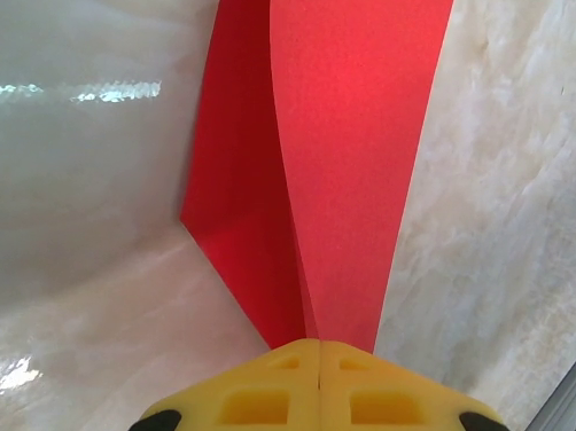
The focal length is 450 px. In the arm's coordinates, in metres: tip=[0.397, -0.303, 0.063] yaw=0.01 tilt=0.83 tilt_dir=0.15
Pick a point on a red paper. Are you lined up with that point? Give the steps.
Red paper: at (335, 6)
Where the gripper would land if lowered straight down: (198, 285)
Offset right in the image ~ 0.042 m
Offset up in the image ~ 0.072 m
Image right, in the arm's axes = (cos(yaw), sin(yaw)) = (cos(0.01), sin(0.01)) = (1.000, 0.010)
Image up, in the arm's axes = (-sin(yaw), cos(yaw)) = (-0.010, 1.000)
Move = offset right * image right + offset up * image up = 0.042 * (1.000, 0.010) + 0.072 * (-0.010, 1.000) = (0.041, 0.072) m
Goal = tip + move = (0.397, -0.303) + (0.041, 0.072) = (0.438, -0.231) m
Distance to move = sqrt(0.041**2 + 0.072**2) = 0.083 m
Lined up (within 0.02 m)? 0.083 >= 0.02, so no
